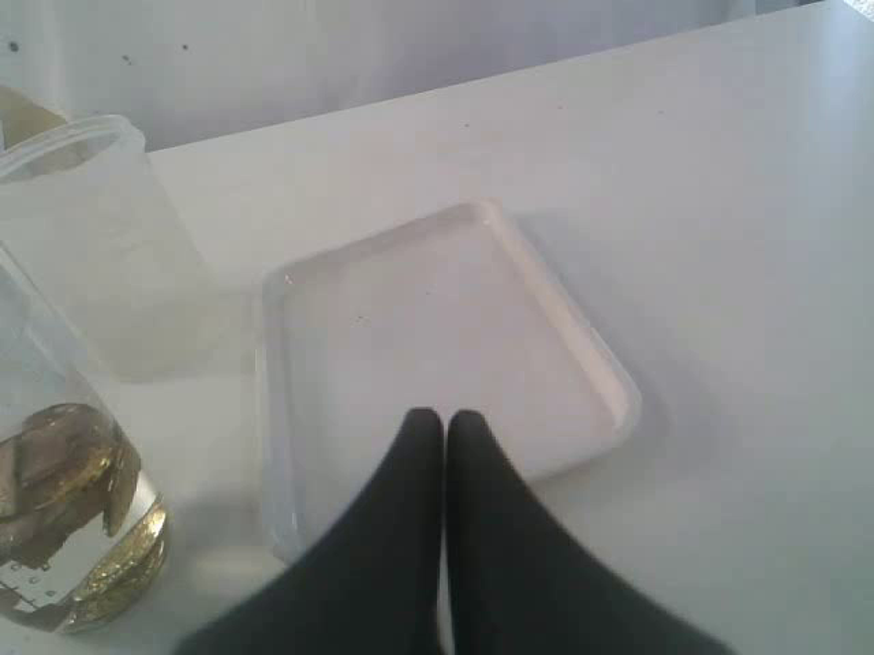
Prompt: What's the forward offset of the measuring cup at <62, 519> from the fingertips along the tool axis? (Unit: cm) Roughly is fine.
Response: 12

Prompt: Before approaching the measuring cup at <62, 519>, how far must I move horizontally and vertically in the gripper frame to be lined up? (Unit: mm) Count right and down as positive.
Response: -148, 103

